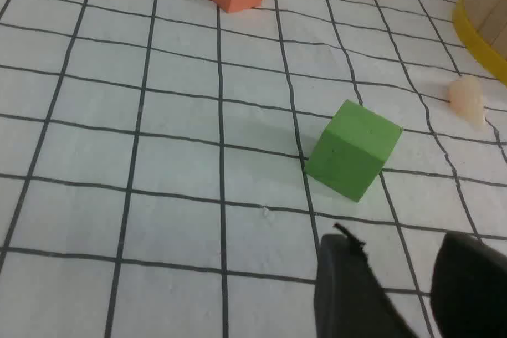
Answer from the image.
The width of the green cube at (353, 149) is 34mm.
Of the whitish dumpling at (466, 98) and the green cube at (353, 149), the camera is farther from the whitish dumpling.
